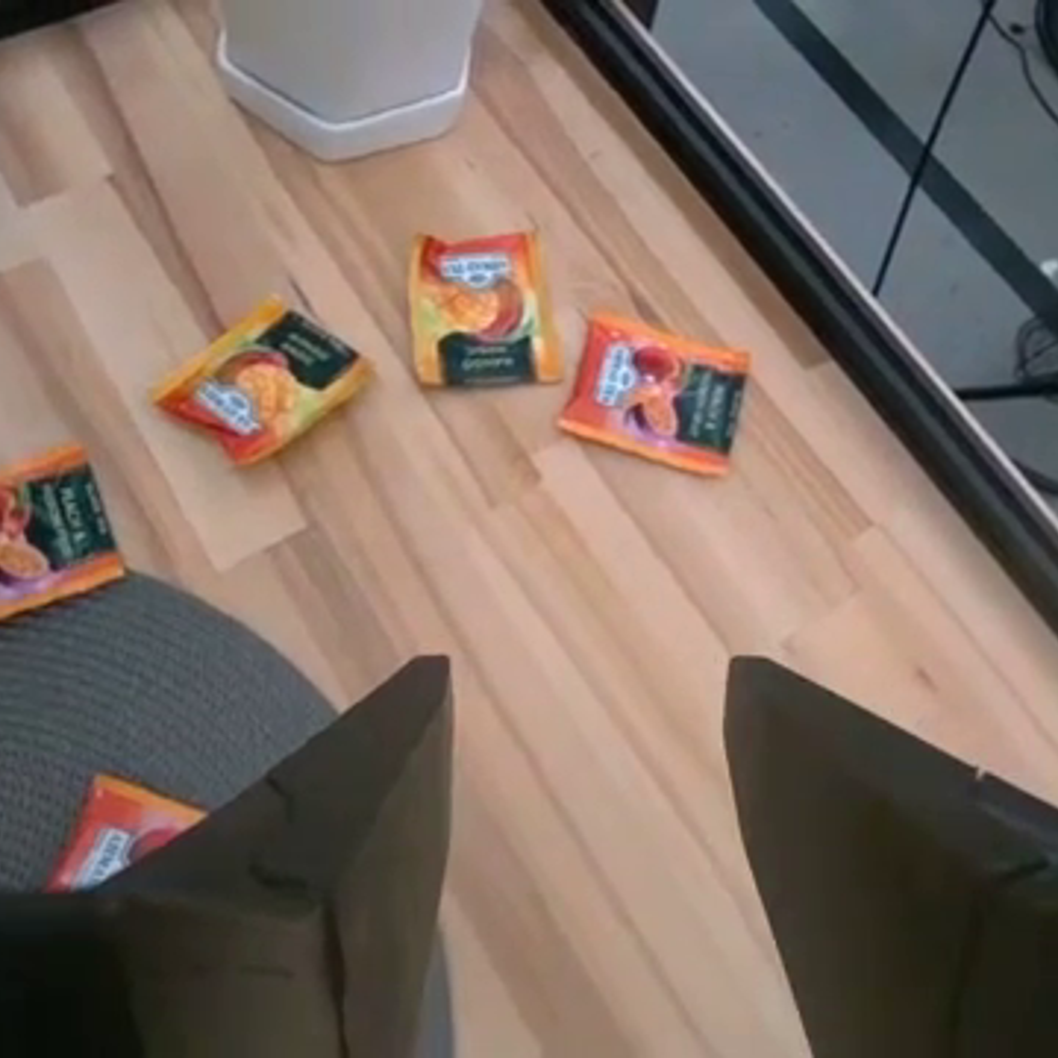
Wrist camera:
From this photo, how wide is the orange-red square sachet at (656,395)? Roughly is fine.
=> approx. 0.07 m
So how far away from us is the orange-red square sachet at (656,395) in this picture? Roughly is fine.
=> approx. 0.43 m
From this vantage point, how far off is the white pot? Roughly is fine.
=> approx. 0.42 m
